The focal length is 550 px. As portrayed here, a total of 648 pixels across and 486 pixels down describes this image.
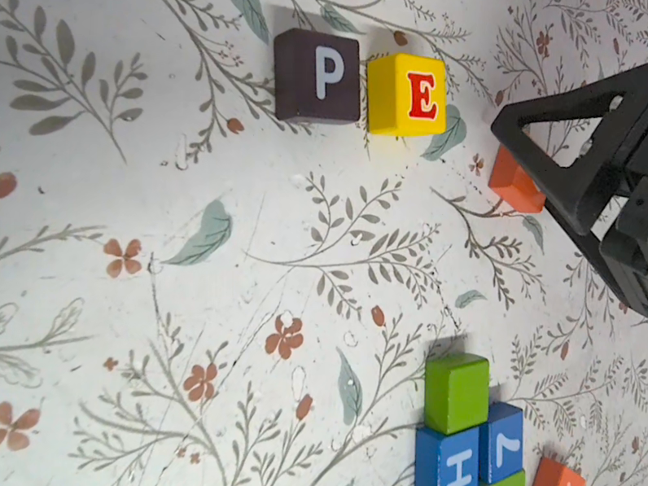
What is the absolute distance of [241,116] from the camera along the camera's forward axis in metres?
0.20

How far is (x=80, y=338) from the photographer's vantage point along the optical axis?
0.18 meters

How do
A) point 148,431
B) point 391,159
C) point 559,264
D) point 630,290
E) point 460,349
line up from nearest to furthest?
point 148,431
point 630,290
point 391,159
point 460,349
point 559,264

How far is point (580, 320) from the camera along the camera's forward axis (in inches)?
13.33

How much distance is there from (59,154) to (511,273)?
22.6 cm

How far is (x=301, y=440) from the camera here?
226 mm

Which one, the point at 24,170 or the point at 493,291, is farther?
the point at 493,291

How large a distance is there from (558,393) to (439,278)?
131mm

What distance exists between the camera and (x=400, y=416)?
0.840ft

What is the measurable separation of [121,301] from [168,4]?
0.09 meters

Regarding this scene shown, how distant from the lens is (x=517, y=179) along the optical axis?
276mm

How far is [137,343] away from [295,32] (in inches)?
4.57

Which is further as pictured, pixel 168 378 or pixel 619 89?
pixel 619 89

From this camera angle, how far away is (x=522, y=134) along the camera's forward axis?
24.5cm

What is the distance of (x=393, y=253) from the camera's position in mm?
248

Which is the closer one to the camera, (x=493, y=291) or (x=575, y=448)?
(x=493, y=291)

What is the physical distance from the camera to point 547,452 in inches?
12.80

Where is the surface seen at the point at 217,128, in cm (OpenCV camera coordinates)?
(-3.8, -3.9, 20.0)

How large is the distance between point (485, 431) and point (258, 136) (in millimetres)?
176

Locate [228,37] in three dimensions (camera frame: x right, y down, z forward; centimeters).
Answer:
(-3.4, -7.0, 20.0)

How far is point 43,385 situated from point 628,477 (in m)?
0.39

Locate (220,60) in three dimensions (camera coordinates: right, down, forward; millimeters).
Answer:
(-37, -61, 199)

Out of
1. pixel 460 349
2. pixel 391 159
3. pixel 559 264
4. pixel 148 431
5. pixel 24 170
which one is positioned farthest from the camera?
pixel 559 264
